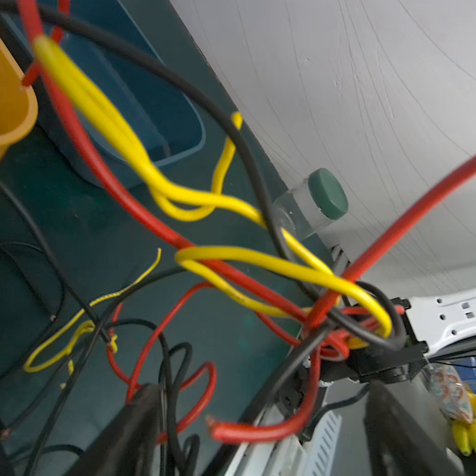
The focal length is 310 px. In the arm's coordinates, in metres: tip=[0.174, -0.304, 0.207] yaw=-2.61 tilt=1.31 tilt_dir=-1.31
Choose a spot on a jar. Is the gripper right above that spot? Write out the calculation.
Jar: at (322, 194)
Where the gripper would land: (36, 469)
Gap right in the image ≈ 0.228 m
Gap up in the image ≈ 0.328 m
Image right, in the arm's axes = (cos(yaw), sin(yaw)) = (cos(-2.61), sin(-2.61)) = (-0.862, -0.507)
Image up, in the arm's axes = (-sin(yaw), cos(yaw)) = (0.507, -0.862)
Move = gap right · image right + gap up · image up = 0.228 · (-0.862, -0.507) + 0.328 · (0.507, -0.862) = (-0.030, -0.398) m
Target = tip + move = (0.174, -0.304) + (-0.030, -0.398) = (0.144, -0.702) m
Length of the move = √((-0.030)² + (-0.398)²) = 0.399 m
Lined up (within 0.02 m)? 0.399 ≥ 0.02, so no
